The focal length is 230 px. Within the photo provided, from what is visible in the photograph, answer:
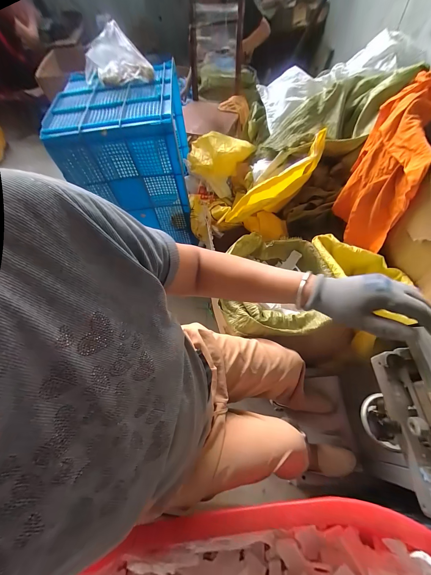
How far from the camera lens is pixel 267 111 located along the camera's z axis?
117.5 centimetres

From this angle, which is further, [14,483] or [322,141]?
[322,141]

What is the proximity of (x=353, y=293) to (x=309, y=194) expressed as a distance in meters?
0.948

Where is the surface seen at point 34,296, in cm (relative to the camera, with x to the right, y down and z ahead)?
(-14.2, 0.7, 18.1)

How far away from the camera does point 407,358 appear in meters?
0.326

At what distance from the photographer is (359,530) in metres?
0.487

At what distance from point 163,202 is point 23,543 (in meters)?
1.131

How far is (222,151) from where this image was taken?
3.658ft

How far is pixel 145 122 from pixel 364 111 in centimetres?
93.7

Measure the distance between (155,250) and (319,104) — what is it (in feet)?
4.049

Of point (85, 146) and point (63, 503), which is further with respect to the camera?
point (85, 146)

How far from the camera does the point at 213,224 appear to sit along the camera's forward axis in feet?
3.688

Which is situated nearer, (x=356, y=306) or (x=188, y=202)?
(x=356, y=306)

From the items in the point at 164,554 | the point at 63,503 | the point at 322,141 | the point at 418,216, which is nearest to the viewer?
the point at 63,503

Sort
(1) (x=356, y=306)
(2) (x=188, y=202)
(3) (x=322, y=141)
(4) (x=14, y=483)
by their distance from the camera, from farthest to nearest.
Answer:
(2) (x=188, y=202) → (3) (x=322, y=141) → (1) (x=356, y=306) → (4) (x=14, y=483)

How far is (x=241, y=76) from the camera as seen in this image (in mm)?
1670

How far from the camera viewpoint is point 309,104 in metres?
1.091

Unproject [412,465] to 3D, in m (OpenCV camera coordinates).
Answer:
(0.260, 0.234, 0.305)

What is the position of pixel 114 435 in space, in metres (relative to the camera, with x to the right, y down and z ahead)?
(-0.098, 0.143, 0.223)

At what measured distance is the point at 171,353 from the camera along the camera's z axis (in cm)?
29.2

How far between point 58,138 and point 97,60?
358 millimetres

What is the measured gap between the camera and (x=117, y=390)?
22.6 centimetres

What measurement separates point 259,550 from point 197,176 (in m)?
1.465
